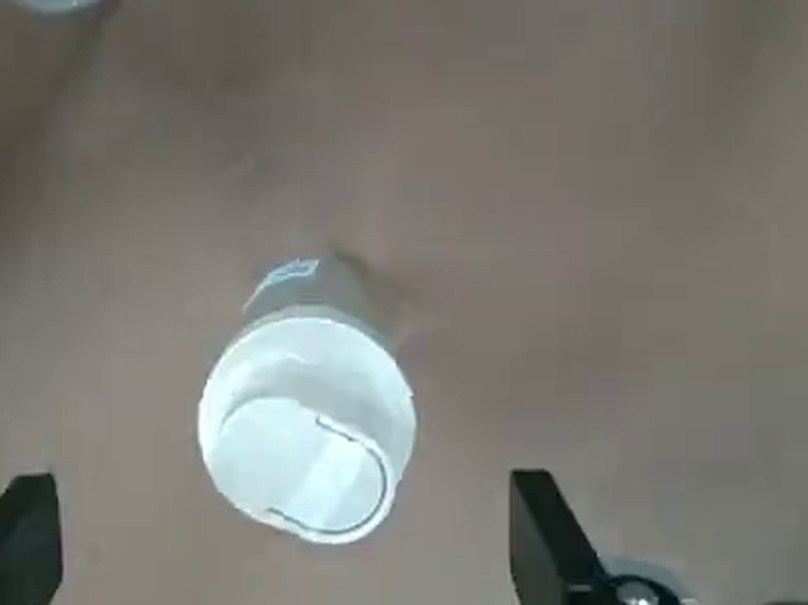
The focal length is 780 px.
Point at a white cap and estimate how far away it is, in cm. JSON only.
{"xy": [306, 419], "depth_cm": 17.7}
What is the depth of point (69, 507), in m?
0.432
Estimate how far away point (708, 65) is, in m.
0.431
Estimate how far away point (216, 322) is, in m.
0.429
